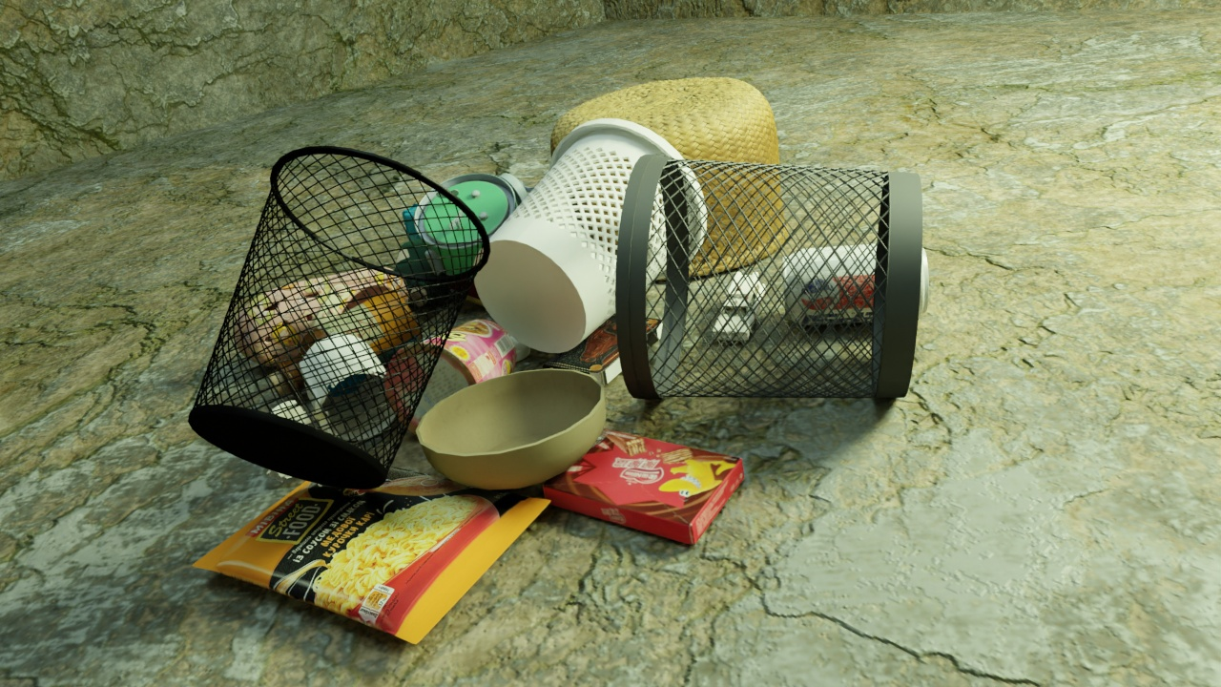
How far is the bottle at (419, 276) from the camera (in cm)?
109.2
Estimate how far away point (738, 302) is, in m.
0.902
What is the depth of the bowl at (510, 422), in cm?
70.2
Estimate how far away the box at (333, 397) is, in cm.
81.6
